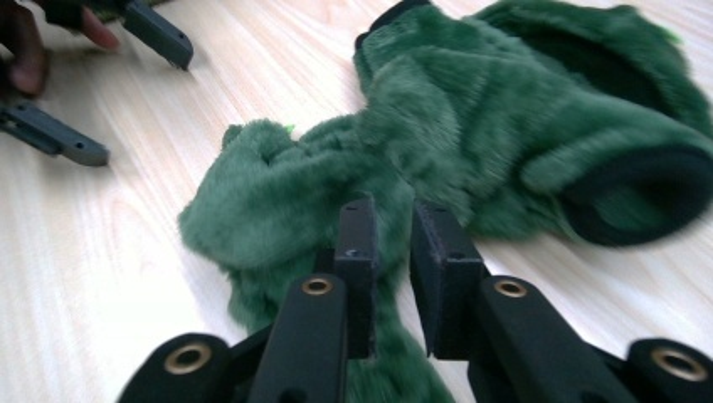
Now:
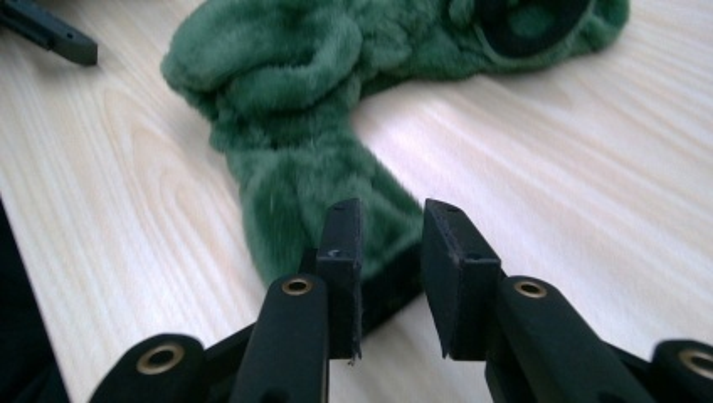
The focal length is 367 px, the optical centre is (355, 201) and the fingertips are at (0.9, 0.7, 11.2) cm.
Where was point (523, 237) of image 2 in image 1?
out of view
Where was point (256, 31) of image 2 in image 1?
[297, 214]
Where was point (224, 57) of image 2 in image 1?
[257, 250]
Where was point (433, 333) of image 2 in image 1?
out of view
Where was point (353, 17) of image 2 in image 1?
[410, 181]
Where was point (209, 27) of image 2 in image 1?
[240, 209]
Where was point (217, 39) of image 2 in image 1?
[250, 225]
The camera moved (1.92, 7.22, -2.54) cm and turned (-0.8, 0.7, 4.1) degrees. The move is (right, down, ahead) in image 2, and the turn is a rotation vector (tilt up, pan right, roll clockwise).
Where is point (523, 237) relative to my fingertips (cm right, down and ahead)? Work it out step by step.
Same point in image 1: out of view, so can't triangulate
Estimated depth ~ 14.5 cm
Right of the camera = (x - centre x) * depth / focal length = (523 - 355) * 14.5 / 367 = 6.6 cm
Down from the camera = (y - centre y) * depth / focal length = (237 - 201) * 14.5 / 367 = 1.4 cm
From the fingertips = (right, down, depth) - fingertips = (6.6, 1.4, 14.5) - (0.9, 0.7, 11.2) = (5.7, 0.7, 3.3) cm
Between the fingers? no
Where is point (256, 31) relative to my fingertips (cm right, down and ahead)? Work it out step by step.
Same point in image 1: (297, 214)
Lens distortion: small
With the camera's turn undone = (297, 214) rotated by (0.8, -0.7, -4.1) degrees = (293, 213)
Shift in y = 213 - 31 = 182 px
Pixels from centre = 213 - 201 = 12 px
Depth = (focal length * move down - pixels from centre * move ahead) / shift = (367 * 7.22 - 12 * (-2.54)) / 182 = (2649.74 - (-30.48)) / 182 = 2680.22 / 182 = 14.7 cm
Right of the camera = (x - centre x) * depth / focal length = (256 - 355) * 14.7 / 367 = -4.0 cm
Down from the camera = (y - centre y) * depth / focal length = (31 - 201) * 14.7 / 367 = -6.8 cm
From the fingertips = (right, down, depth) - fingertips = (-4.0, -6.8, 14.7) - (0.9, 0.7, 11.2) = (-4.9, -7.5, 3.5) cm
Between the fingers? no
